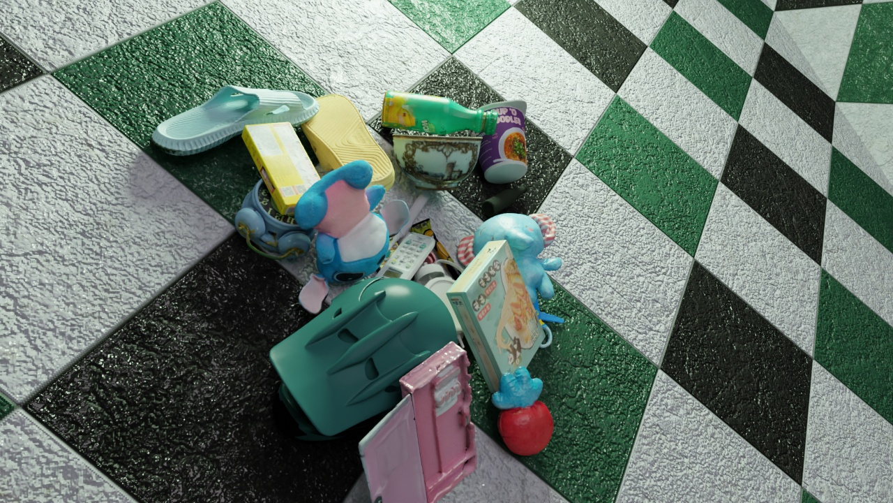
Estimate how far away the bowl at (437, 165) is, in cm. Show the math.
Edge pixels: (393, 152), (478, 156)
Physical size ~ 14.9 cm
Size in pixels = sqrt((478 - 393)**2 + (156 - 152)**2) = 85 px
Focal length ~ 640 px
Depth = focal length * physical size / size in pixels = 640 * 14.9 / 85 = 112.2 cm
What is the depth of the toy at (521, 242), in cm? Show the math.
Edge pixels: (457, 258), (560, 259)
Physical size ~ 17.6 cm
Size in pixels = sqrt((560 - 457)**2 + (259 - 258)**2) = 103 px
Depth = focal length * physical size / size in pixels = 640 * 17.6 / 103 = 109.4 cm
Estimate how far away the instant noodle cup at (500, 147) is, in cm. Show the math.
Edge pixels: (500, 101), (502, 184)
Physical size ~ 15.9 cm
Size in pixels = sqrt((502 - 500)**2 + (184 - 101)**2) = 83 px
Depth = focal length * physical size / size in pixels = 640 * 15.9 / 83 = 122.6 cm
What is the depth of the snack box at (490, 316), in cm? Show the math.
Edge pixels: (477, 254), (527, 365)
Physical size ~ 18.8 cm
Size in pixels = sqrt((527 - 477)**2 + (365 - 254)**2) = 122 px
Depth = focal length * physical size / size in pixels = 640 * 18.8 / 122 = 98.6 cm
